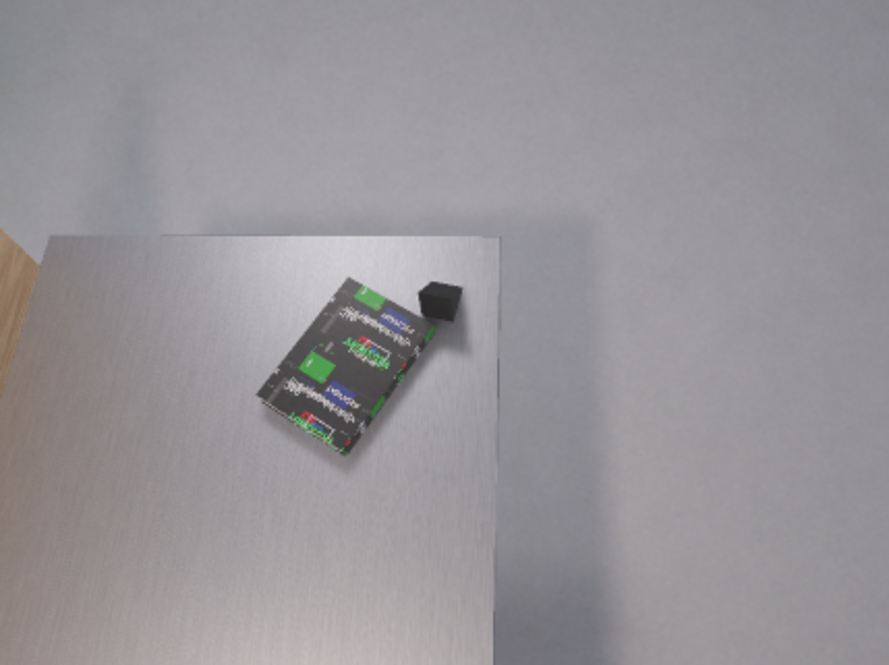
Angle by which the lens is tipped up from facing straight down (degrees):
26°
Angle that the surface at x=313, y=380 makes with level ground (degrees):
0°
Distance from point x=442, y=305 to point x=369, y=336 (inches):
3.7 inches
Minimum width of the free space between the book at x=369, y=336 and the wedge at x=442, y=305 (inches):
0.5 inches
